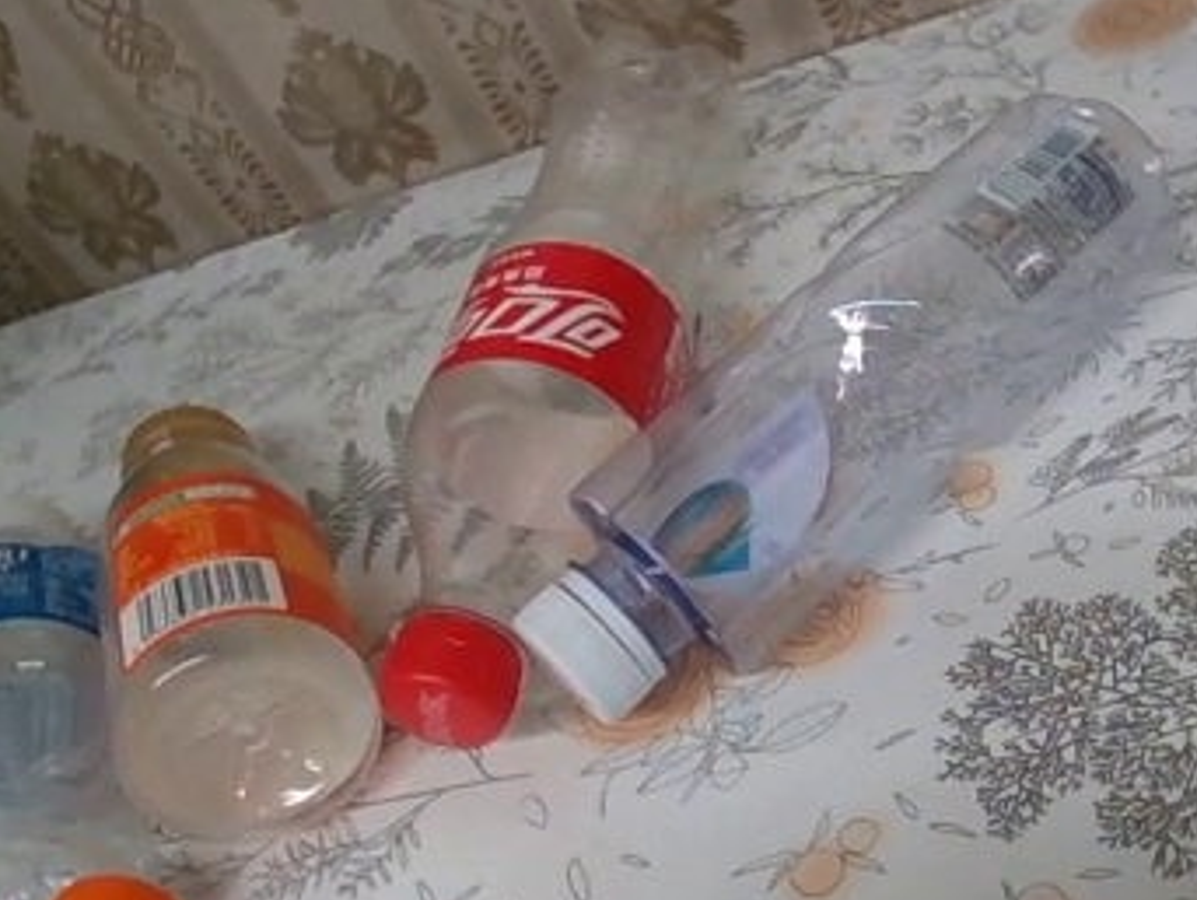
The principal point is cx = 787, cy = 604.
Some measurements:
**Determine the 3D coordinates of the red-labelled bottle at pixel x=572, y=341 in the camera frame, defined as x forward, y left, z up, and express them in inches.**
(13.0, 2.0, 2.5)

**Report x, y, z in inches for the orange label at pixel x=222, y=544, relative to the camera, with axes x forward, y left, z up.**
(12.8, 5.3, 0.6)

